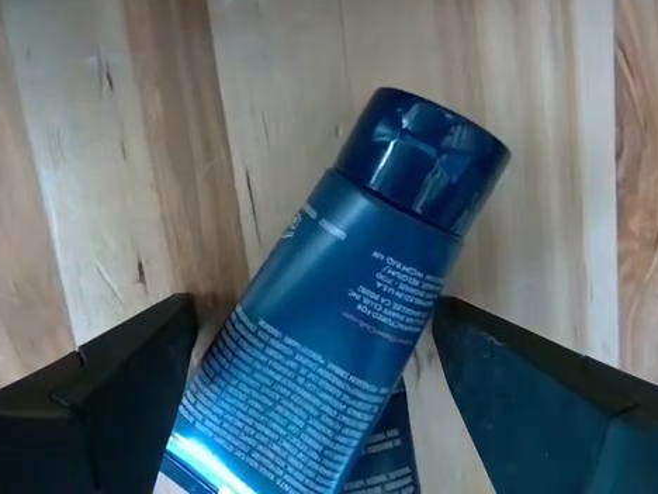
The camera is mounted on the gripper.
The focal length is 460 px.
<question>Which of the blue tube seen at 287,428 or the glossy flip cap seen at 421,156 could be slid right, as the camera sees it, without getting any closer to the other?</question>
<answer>The glossy flip cap</answer>
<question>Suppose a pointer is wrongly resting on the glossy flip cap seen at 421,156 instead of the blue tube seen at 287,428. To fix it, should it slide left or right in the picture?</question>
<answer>Left</answer>
